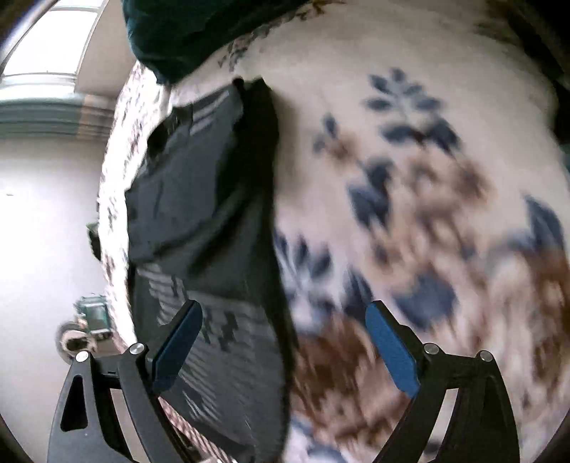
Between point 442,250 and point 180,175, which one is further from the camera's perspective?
point 180,175

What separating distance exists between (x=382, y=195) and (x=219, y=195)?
0.159 metres

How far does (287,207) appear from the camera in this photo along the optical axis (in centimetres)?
18.9

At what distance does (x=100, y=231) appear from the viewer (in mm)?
865

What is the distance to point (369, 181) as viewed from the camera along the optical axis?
146mm

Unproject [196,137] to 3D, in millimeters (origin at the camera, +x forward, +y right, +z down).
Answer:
(267, -125, -146)

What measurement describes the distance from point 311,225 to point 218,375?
244mm

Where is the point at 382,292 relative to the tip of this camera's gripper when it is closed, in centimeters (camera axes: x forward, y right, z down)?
(1.3, 6.8, 0.0)

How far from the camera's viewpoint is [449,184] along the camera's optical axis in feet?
0.369

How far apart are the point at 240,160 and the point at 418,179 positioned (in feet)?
0.498

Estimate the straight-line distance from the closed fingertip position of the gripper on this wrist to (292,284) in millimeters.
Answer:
58

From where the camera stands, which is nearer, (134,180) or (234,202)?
(234,202)

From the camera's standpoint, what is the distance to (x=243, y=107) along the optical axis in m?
0.171

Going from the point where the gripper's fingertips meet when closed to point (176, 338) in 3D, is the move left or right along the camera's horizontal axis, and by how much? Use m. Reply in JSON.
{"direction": "left", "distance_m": 0.045}

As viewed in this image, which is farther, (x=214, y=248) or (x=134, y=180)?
(x=134, y=180)

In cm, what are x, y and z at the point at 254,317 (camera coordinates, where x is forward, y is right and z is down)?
(20.7, -3.1, 7.5)

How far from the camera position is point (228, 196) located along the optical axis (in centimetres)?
21.6

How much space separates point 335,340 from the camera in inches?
6.39

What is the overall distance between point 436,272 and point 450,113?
116 mm

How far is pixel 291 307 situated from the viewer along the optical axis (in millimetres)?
187

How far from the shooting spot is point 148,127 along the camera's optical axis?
0.421 metres

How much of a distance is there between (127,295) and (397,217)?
0.711 metres

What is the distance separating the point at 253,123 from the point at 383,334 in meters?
0.192

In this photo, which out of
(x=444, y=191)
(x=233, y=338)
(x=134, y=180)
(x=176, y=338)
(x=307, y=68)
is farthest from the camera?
(x=134, y=180)

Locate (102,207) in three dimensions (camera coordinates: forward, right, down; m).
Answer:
(0.826, -0.937, -0.175)

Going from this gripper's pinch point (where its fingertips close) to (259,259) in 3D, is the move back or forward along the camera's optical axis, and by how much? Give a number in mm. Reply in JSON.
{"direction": "forward", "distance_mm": 73}

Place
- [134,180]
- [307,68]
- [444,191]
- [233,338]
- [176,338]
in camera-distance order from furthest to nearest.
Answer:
1. [134,180]
2. [233,338]
3. [307,68]
4. [444,191]
5. [176,338]
